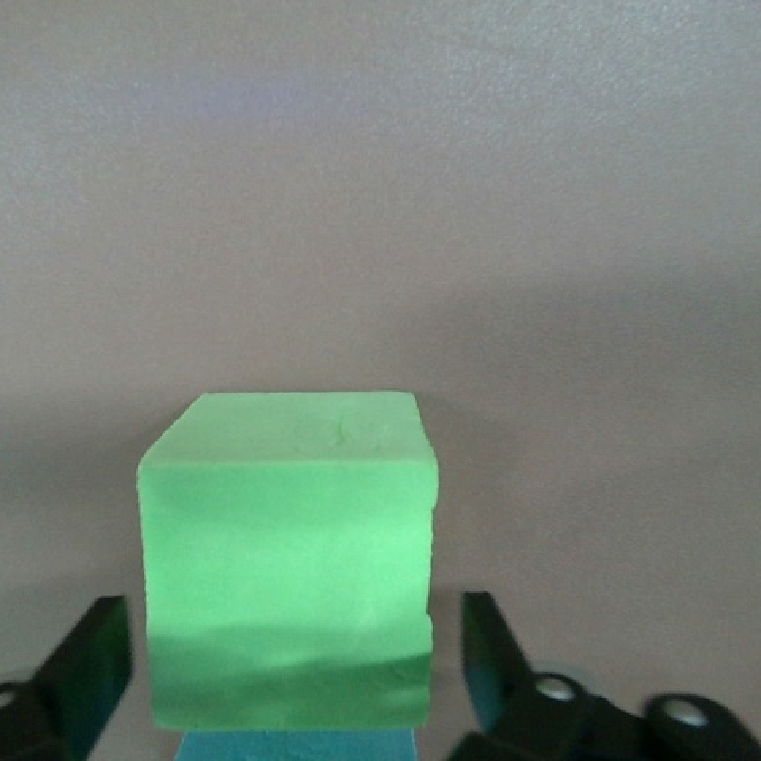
Query: What depth would a depth sensor at the camera report for the green block near (287, 503)?
Result: About 11.8 centimetres.
Query: From the camera's perspective on the wrist, up or down to point at the green block near (287, 503)?
Result: Up, in its own frame.
